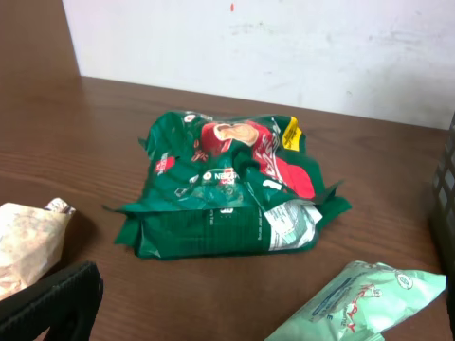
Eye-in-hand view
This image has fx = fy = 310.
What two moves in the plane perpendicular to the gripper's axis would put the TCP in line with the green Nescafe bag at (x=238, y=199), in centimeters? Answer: 1.0 left, 7.2 down
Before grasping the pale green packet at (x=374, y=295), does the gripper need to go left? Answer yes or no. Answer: no
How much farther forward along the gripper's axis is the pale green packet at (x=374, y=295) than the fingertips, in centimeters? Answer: 8.4
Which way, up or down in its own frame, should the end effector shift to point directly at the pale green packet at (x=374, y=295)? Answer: down
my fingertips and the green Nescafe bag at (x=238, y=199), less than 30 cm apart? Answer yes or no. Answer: yes
